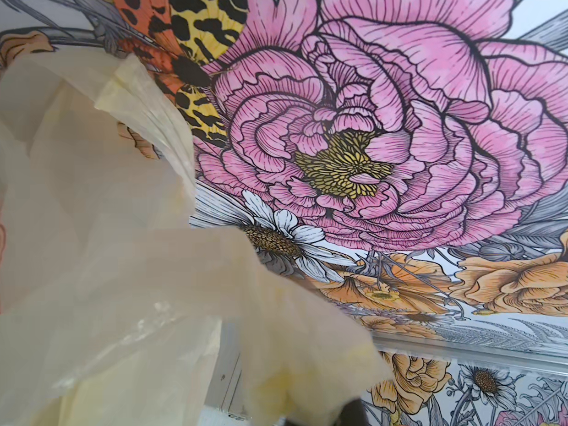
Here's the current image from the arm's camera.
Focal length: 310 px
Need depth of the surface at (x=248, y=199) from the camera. 38.6 cm
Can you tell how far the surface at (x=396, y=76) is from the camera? 19.1 cm
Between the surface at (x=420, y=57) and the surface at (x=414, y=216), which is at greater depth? The surface at (x=414, y=216)
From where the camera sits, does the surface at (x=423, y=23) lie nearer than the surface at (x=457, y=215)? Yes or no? Yes
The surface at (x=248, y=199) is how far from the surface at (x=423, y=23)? 27.1 cm
